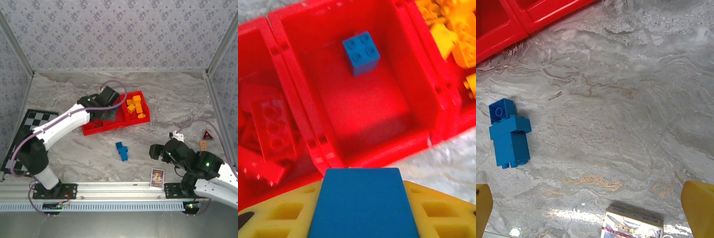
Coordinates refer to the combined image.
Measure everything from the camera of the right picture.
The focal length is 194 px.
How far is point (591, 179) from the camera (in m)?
0.237
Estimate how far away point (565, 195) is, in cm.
24.7
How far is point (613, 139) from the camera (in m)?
0.233
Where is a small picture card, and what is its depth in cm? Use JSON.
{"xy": [631, 224], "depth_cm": 19.4}
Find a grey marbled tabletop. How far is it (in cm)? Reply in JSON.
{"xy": [634, 99], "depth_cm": 23.1}
